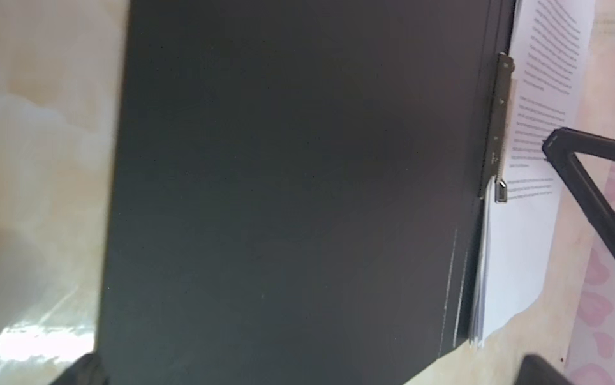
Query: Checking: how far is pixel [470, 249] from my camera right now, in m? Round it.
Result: about 0.31 m
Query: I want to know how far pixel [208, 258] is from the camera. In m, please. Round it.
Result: about 0.15 m
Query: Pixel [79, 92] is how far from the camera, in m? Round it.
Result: about 0.10 m
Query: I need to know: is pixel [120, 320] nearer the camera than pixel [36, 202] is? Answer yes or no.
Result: no
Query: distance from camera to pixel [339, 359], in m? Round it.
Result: about 0.22 m
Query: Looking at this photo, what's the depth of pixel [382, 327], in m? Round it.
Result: about 0.24 m
